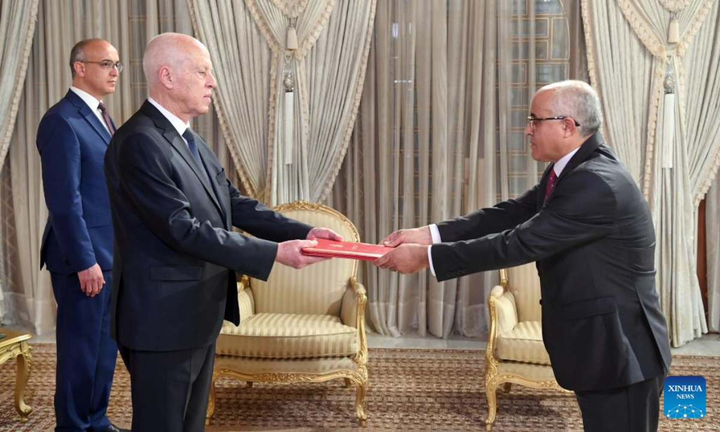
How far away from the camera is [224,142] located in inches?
202

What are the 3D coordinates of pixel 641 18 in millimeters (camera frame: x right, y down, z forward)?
(1790, -1259, 4641)

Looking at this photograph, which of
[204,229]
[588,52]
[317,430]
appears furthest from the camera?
[588,52]

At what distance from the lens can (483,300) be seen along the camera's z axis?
5137 millimetres

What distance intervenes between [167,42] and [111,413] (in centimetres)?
221

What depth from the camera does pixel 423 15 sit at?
490 cm

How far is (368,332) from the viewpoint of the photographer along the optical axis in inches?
204

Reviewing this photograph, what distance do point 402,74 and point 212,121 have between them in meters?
1.38

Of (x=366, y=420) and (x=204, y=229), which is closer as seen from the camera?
(x=204, y=229)

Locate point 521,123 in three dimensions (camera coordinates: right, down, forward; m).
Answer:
(1.08, -0.62, 4.90)

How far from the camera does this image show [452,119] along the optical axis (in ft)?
16.3

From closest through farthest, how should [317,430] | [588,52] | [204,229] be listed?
[204,229] → [317,430] → [588,52]

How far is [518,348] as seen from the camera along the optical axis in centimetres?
358

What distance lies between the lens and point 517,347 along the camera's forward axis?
3.58 m

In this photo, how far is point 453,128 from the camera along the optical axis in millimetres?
4984

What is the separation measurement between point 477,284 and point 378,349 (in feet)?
2.96

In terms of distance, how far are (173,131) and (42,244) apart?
1272mm

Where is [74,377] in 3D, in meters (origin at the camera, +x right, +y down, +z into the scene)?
(-1.23, 0.69, 3.14)

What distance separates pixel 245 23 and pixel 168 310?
3115 mm

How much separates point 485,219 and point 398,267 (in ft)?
1.64

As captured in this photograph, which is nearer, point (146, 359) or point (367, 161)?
point (146, 359)

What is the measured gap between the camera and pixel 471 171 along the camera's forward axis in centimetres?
495
